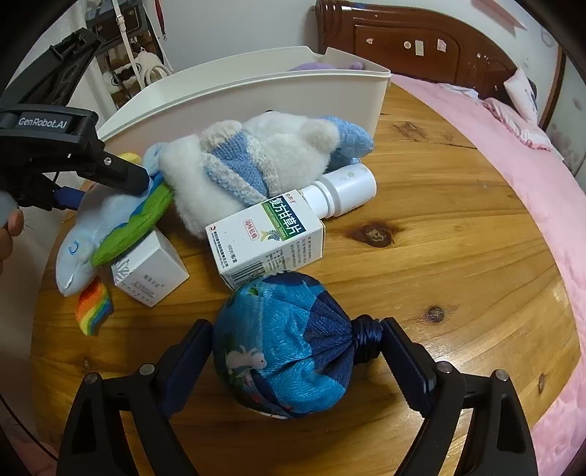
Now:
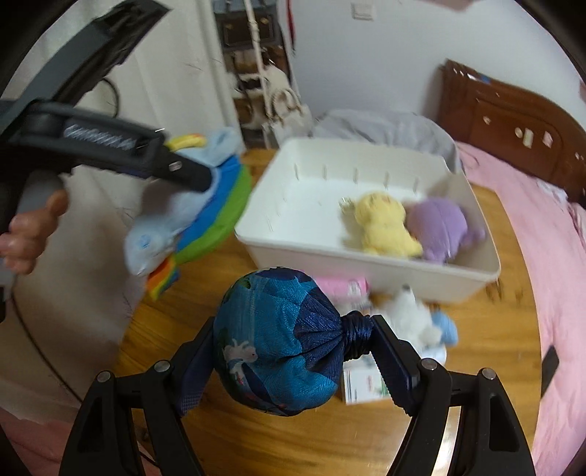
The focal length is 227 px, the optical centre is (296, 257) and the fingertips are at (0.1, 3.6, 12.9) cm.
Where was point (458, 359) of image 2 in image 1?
[398, 193]
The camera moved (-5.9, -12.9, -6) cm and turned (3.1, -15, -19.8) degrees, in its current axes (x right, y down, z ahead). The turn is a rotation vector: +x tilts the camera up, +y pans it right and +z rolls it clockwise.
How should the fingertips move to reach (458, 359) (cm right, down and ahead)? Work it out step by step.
Same point in image 1: (398, 193)
Lens distortion: too large to triangulate
Estimated depth ≈ 20.2 cm
Right of the camera ≈ 19.6 cm
Down from the camera ≈ 12.3 cm
Offset = (right, down, depth) - fingertips = (19.6, 12.3, 20.2) - (0.1, 3.6, 12.9) = (19.5, 8.7, 7.3) cm
Would closing now pinch that exact spot? no
